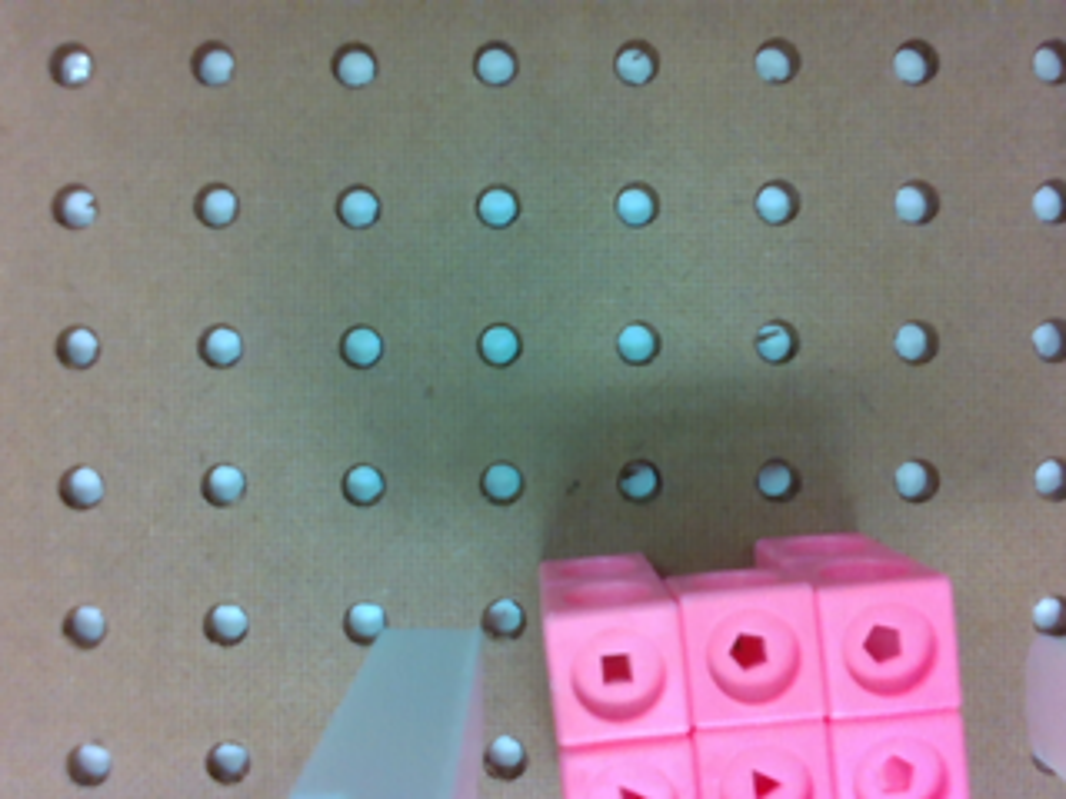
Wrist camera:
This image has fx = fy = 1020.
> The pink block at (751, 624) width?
1.9 cm
